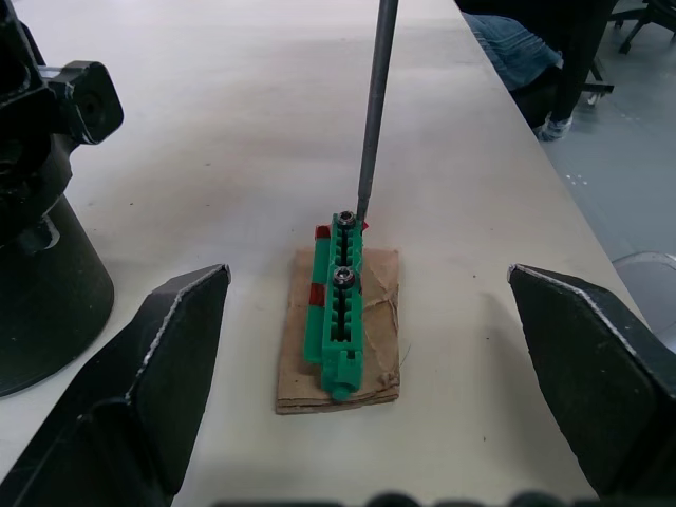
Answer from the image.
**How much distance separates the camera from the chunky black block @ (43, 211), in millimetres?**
Somewhere near 78mm.

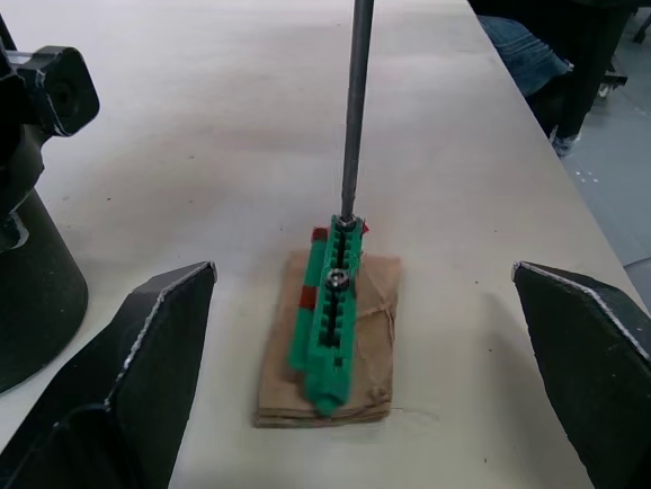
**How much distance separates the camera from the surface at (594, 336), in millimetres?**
Somewhere near 70mm.

